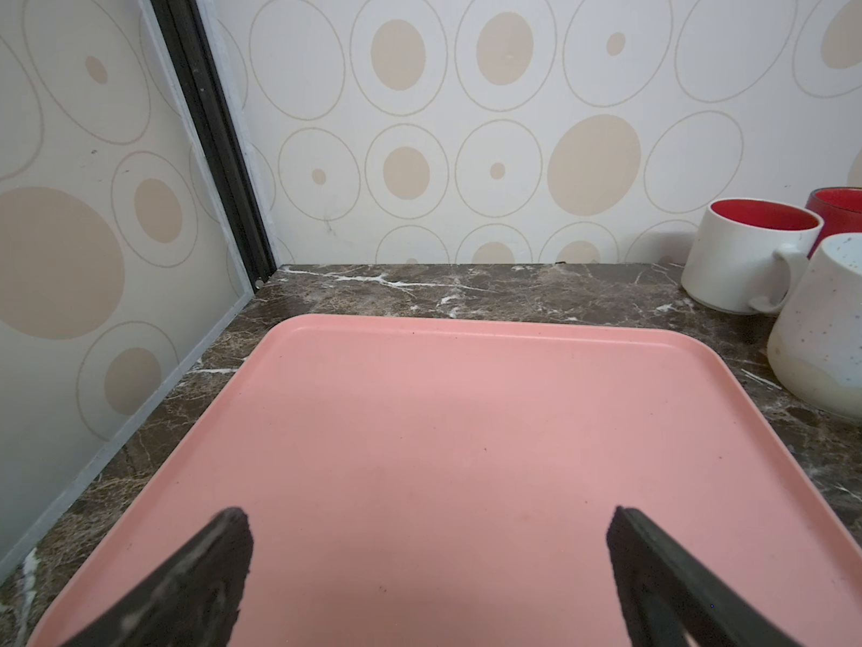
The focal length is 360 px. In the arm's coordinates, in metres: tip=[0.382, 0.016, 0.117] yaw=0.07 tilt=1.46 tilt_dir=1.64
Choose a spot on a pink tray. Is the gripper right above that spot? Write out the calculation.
Pink tray: pixel (430, 456)
Spot straight below the gripper: below the image
Gap right in the image ≈ -0.002 m
Gap up in the image ≈ 0.104 m
Image right, in the arm's axes = (cos(yaw), sin(yaw)) = (cos(0.07), sin(0.07)) = (0.998, 0.070)
Image up, in the arm's axes = (-sin(yaw), cos(yaw)) = (-0.070, 0.998)
Move = gap right · image right + gap up · image up = -0.002 · (0.998, 0.070) + 0.104 · (-0.070, 0.998) = (-0.009, 0.104) m
Goal = tip + move = (0.382, 0.016) + (-0.009, 0.104) = (0.373, 0.120) m
Distance to move = √((-0.009)² + 0.104²) = 0.104 m
Lined up (within 0.02 m)? 0.104 ≥ 0.02, so no
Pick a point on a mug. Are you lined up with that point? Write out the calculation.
Mug: pixel (757, 236)
Spot straight below the gripper: below the image
Gap right in the image ≈ 0.277 m
Gap up in the image ≈ 0.236 m
Image right, in the arm's axes = (cos(yaw), sin(yaw)) = (cos(0.07), sin(0.07)) = (0.998, 0.070)
Image up, in the arm's axes = (-sin(yaw), cos(yaw)) = (-0.070, 0.998)
Move = gap right · image right + gap up · image up = 0.277 · (0.998, 0.070) + 0.236 · (-0.070, 0.998) = (0.260, 0.255) m
Goal = tip + move = (0.382, 0.016) + (0.260, 0.255) = (0.642, 0.271) m
Distance to move = √(0.260² + 0.255²) = 0.364 m
Lined up (within 0.02 m)? 0.364 ≥ 0.02, so no
